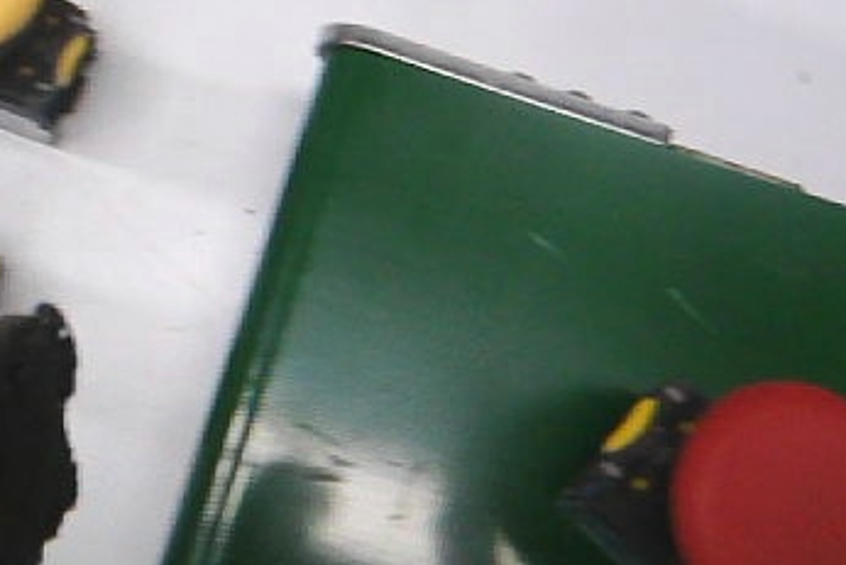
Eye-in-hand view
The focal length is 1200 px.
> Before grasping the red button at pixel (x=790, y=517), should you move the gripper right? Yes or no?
Yes
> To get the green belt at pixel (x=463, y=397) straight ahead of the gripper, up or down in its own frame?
Down
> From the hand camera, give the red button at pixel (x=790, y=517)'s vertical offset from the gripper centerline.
Down 41 millimetres
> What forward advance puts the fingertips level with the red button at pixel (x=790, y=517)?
43 millimetres
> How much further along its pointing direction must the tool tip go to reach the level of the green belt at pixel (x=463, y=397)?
114 millimetres
